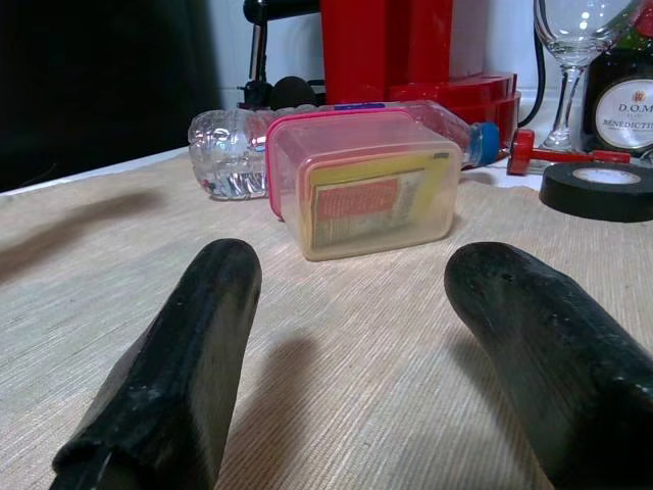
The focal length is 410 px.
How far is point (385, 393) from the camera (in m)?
0.118
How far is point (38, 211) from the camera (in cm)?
27.4
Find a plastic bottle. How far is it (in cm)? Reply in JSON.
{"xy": [225, 138], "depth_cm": 28.0}
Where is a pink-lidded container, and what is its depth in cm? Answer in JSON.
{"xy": [363, 181], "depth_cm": 19.1}
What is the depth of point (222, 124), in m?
0.280
